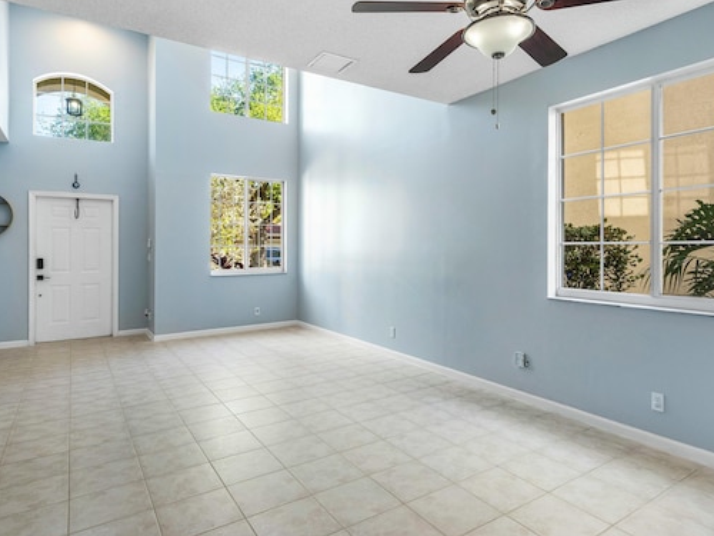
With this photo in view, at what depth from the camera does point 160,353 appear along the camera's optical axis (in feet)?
18.4

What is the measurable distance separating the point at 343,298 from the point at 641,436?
3988mm

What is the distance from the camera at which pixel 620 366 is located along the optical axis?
2.99 meters

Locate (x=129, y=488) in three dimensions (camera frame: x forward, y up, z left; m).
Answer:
(2.52, -1.18, 1.22)

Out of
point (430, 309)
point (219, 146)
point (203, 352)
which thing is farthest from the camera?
point (219, 146)

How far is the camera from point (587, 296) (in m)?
3.30

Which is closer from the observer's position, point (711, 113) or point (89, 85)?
point (711, 113)

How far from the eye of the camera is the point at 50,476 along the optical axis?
2.67m

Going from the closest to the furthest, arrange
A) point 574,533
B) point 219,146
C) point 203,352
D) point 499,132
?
1. point 574,533
2. point 499,132
3. point 203,352
4. point 219,146

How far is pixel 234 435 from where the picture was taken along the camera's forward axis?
10.4 ft

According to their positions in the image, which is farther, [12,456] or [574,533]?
[12,456]

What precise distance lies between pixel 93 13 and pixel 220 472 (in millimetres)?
2845

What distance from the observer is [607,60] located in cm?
304

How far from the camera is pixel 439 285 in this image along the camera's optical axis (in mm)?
4558

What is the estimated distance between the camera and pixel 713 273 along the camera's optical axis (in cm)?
264

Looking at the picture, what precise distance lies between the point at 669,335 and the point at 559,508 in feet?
4.46

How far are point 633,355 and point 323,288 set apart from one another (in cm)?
445

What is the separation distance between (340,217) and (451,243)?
225cm

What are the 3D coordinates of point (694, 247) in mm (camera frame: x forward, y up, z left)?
(2733, 130, -2177)

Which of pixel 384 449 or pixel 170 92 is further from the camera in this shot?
pixel 170 92

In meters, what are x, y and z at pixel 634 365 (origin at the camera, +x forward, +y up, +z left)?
(2.91, -0.65, -1.88)

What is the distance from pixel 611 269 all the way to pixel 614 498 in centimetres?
161

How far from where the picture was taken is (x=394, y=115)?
16.8ft
